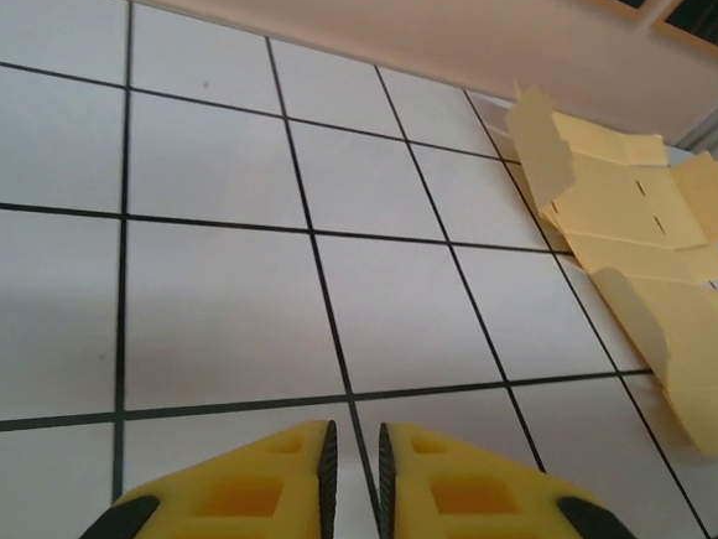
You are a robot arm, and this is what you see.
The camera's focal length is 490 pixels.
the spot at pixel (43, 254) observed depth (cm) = 21
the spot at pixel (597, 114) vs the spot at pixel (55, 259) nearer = spot at pixel (55, 259)
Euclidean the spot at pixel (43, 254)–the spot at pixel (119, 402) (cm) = 8
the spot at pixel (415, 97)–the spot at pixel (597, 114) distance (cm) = 31
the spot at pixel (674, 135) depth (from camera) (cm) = 69
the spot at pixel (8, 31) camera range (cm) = 28
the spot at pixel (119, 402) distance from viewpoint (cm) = 19
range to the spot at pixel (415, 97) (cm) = 43
